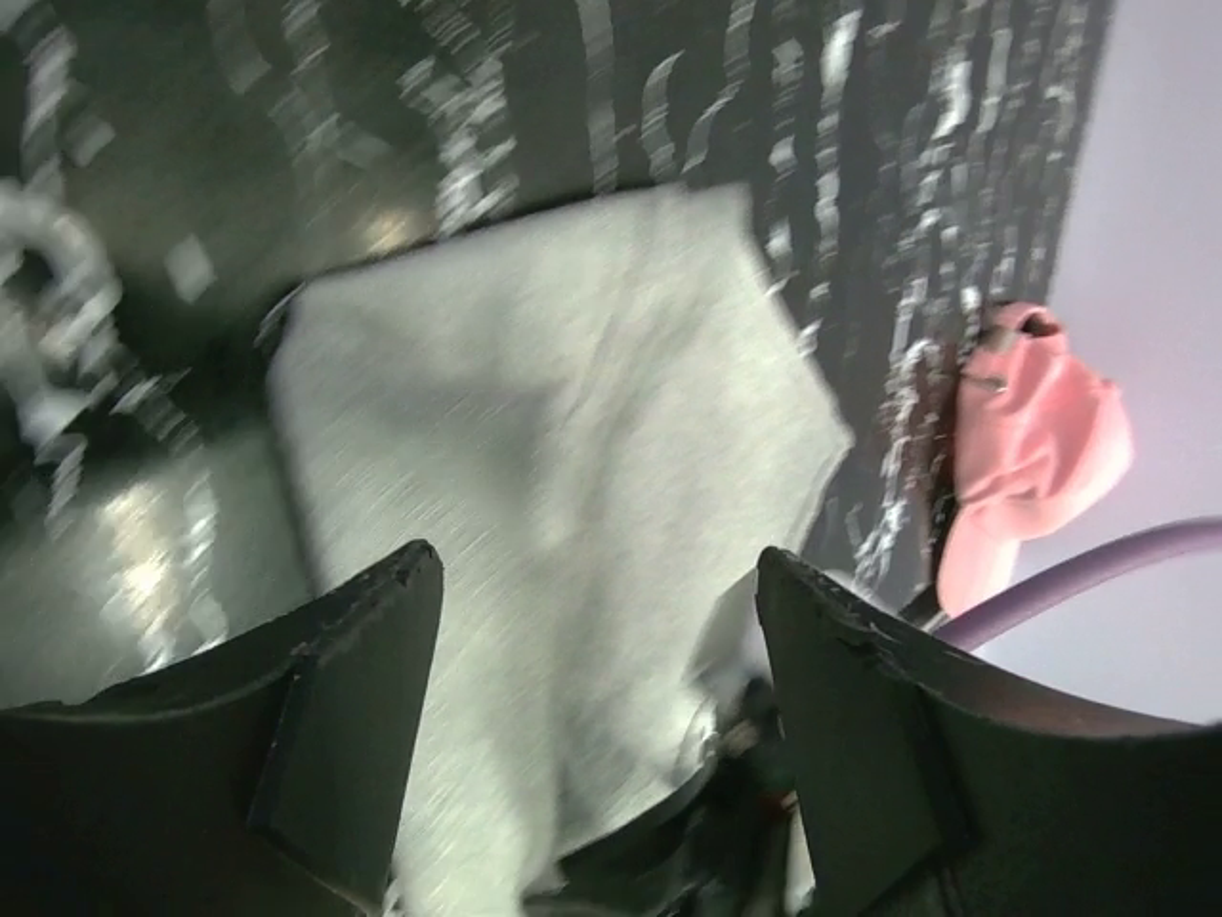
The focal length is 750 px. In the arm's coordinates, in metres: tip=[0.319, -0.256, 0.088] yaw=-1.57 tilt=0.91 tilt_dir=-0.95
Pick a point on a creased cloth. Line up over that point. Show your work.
Creased cloth: pixel (569, 396)
Where the gripper would land: (386, 454)
Offset right in the picture: about 0.068 m
Offset up in the picture: about 0.002 m
Picture right, in the arm's axes = (cos(yaw), sin(yaw)) = (cos(-1.57), sin(-1.57)) = (0.001, -1.000)
Picture up, in the arm's axes = (-sin(yaw), cos(yaw)) = (1.000, 0.001)
Move = offset right * picture right + offset up * picture up = 0.068 * (0.001, -1.000) + 0.002 * (1.000, 0.001) = (0.002, -0.068) m
Goal = tip + move = (0.319, -0.256) + (0.002, -0.068) = (0.321, -0.324) m
Length of the move = sqrt(0.002^2 + (-0.068)^2) = 0.068 m
Already lined up (within 0.02 m)? 0.068 >= 0.02, so no
